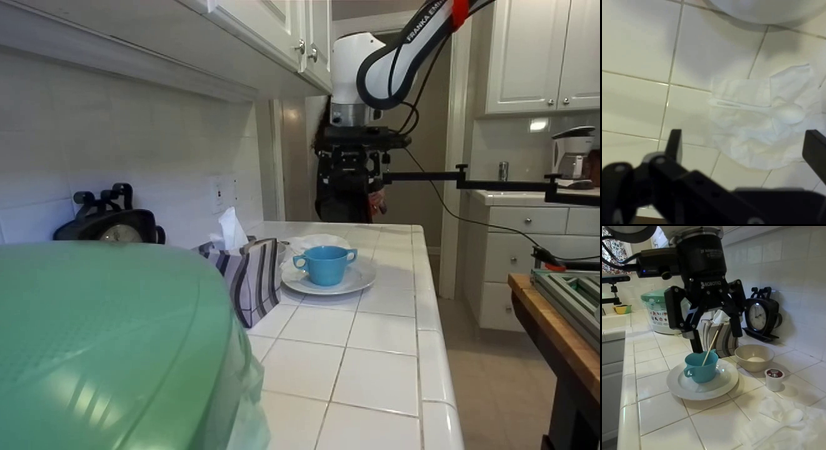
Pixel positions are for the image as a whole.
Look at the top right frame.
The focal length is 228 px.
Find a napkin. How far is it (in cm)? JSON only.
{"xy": [765, 146], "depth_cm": 40.7}
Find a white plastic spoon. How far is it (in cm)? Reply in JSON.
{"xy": [789, 114], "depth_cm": 36.4}
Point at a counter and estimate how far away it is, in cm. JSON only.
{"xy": [632, 105], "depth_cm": 35.4}
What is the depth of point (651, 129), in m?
0.381
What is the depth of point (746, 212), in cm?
7.3
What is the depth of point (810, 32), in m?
0.296
